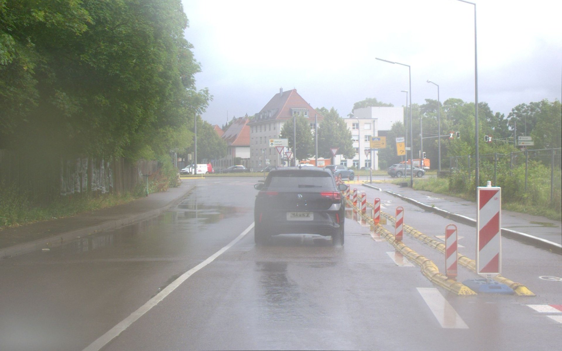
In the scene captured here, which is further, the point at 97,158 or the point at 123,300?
the point at 97,158

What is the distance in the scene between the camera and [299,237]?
18809 millimetres

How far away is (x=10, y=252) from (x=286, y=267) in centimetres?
502

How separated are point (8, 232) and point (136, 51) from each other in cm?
685

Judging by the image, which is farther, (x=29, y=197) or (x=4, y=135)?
(x=29, y=197)

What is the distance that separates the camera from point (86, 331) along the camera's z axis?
9.18m

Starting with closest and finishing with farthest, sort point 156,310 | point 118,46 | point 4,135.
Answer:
1. point 156,310
2. point 4,135
3. point 118,46

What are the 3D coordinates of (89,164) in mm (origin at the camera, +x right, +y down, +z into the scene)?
(-6821, -253, 36081)

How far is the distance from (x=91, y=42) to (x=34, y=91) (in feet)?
21.4

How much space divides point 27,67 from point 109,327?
1330cm

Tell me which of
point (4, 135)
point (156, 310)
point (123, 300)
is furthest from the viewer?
point (4, 135)

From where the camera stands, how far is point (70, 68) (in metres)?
29.2

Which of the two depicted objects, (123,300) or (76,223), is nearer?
(123,300)

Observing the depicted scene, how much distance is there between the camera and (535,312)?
11.0 m

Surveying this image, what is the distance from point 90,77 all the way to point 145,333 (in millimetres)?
20634

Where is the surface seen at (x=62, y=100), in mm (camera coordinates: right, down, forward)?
(-5938, -1952, 27487)

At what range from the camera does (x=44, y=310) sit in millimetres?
10981

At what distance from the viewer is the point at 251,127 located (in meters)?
18.8

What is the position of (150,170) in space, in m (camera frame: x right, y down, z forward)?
(-7.47, -0.10, 58.08)

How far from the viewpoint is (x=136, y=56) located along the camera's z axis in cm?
2785

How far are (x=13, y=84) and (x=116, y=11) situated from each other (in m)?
5.70

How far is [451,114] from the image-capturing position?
12151mm

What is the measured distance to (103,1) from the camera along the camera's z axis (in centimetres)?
2729
